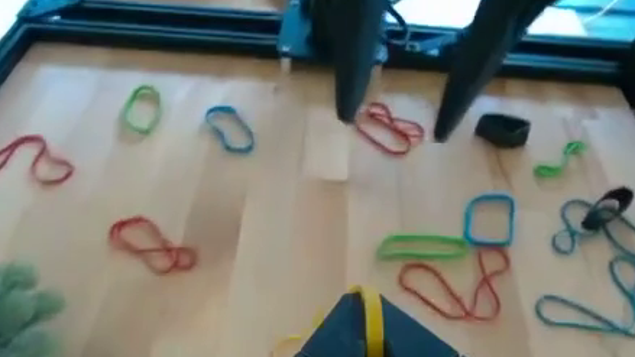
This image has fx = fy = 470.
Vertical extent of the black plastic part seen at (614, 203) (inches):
0.8
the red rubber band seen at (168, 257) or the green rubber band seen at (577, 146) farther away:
green rubber band
